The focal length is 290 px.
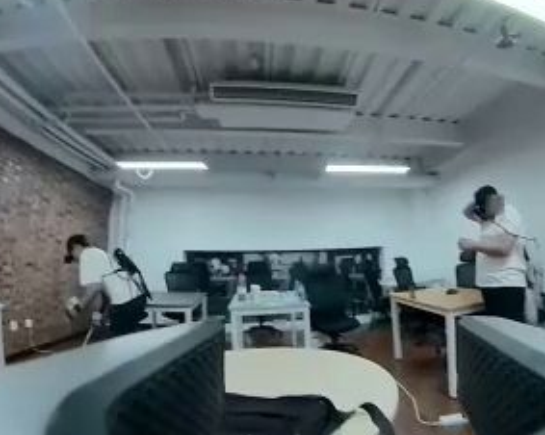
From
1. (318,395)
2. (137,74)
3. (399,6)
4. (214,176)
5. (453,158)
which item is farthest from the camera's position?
(214,176)

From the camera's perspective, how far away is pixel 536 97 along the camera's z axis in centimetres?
209.1

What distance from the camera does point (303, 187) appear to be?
470.6 cm

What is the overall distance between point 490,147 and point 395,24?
91.73 inches

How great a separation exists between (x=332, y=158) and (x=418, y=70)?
7.935ft

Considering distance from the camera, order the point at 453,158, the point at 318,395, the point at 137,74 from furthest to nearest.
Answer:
the point at 453,158
the point at 137,74
the point at 318,395

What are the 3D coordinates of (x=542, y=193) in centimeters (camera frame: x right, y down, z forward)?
(276.4, -18.1, 219.3)

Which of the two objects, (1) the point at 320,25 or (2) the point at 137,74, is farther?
(2) the point at 137,74

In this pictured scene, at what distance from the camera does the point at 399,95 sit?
2855 millimetres

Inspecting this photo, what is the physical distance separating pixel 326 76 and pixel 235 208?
2.975m

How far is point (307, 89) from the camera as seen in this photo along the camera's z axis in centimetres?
249.4

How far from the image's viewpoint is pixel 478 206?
5.959ft

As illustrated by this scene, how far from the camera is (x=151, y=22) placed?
1692 mm

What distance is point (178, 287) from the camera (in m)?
4.557

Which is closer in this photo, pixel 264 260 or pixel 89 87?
pixel 89 87

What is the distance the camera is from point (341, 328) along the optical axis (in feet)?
10.048

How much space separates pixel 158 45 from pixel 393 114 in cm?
277.1

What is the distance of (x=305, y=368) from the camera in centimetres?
117.4

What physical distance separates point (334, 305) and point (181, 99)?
2.861 metres

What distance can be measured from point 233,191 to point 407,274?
313.0cm

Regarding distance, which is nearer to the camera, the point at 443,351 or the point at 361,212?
the point at 443,351

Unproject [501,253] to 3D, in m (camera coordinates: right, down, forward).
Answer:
(1.532, 0.291, 1.592)

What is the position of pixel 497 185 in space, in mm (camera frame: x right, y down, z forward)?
(2728, -338, 2852)
